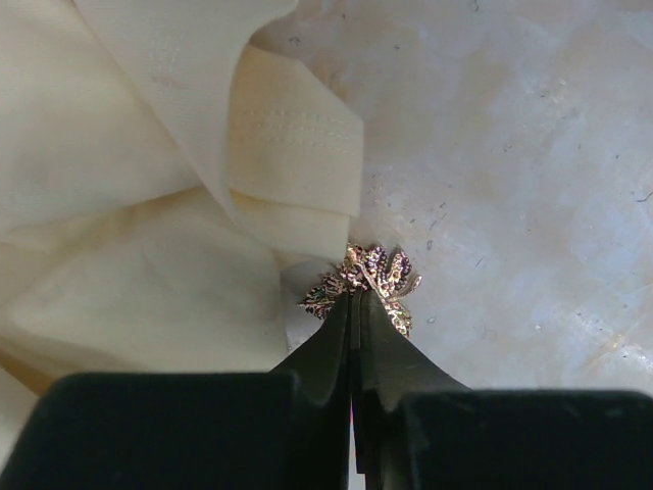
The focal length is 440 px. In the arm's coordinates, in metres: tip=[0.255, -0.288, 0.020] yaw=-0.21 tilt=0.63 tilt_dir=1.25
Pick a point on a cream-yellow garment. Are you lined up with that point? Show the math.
Cream-yellow garment: at (72, 204)
Spot straight below the gripper: (357, 295)
Error right in the picture ≈ -0.077 m
Error up in the picture ≈ 0.038 m
Picture right, in the arm's axes = (cos(yaw), sin(yaw)) = (cos(-0.21), sin(-0.21)) = (0.978, -0.208)
Picture up, in the arm's axes = (-sin(yaw), cos(yaw)) = (0.208, 0.978)
Move = error right × picture right + error up × picture up = -0.077 × (0.978, -0.208) + 0.038 × (0.208, 0.978) = (-0.067, 0.053) m
Target = tip + move = (0.255, -0.288) + (-0.067, 0.053) = (0.188, -0.235) m
Length of the move = √((-0.067)² + 0.053²) = 0.085 m
Lined up (within 0.02 m)? 0.085 ≥ 0.02, so no
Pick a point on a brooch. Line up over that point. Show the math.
Brooch: at (367, 276)
Spot straight below the gripper: (357, 295)
Error right in the picture ≈ 0.002 m
Error up in the picture ≈ 0.008 m
Picture right, in the arm's axes = (cos(yaw), sin(yaw)) = (cos(-0.21), sin(-0.21)) = (0.978, -0.208)
Picture up, in the arm's axes = (-sin(yaw), cos(yaw)) = (0.208, 0.978)
Move = error right × picture right + error up × picture up = 0.002 × (0.978, -0.208) + 0.008 × (0.208, 0.978) = (0.004, 0.007) m
Target = tip + move = (0.255, -0.288) + (0.004, 0.007) = (0.259, -0.281) m
Length of the move = √(0.004² + 0.007²) = 0.008 m
Lined up already (within 0.02 m)? 0.008 < 0.02, so yes
